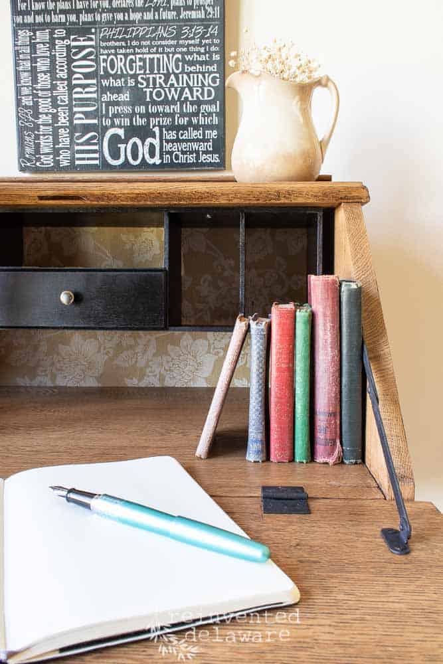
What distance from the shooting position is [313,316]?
2.51ft

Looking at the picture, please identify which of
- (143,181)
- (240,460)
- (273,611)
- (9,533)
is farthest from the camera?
(143,181)

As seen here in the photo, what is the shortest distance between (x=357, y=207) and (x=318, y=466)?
0.41 m

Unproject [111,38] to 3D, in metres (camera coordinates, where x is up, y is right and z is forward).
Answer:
(0.66, -0.25, 1.20)

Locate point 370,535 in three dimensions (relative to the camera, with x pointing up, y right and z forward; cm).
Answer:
(-21, 15, 53)

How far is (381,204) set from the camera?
124 cm

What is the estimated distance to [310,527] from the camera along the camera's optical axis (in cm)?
55

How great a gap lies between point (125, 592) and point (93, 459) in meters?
0.35

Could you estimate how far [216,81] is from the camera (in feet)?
3.91

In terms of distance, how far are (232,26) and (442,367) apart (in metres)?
0.93

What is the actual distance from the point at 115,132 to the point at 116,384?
593 millimetres

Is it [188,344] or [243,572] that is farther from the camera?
[188,344]

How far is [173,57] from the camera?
119cm

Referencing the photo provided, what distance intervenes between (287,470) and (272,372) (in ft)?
0.45

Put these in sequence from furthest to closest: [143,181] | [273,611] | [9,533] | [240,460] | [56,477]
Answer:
1. [143,181]
2. [240,460]
3. [56,477]
4. [9,533]
5. [273,611]

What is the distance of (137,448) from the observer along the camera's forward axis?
0.79 metres

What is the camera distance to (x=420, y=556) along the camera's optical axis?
1.63 feet

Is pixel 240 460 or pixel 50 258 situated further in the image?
pixel 50 258

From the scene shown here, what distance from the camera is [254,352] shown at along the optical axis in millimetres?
766

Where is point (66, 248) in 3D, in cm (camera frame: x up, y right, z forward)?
(20, -37, 126)

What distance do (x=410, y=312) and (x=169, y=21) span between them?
866 millimetres

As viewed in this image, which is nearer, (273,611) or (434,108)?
(273,611)

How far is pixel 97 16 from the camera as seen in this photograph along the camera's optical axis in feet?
3.92
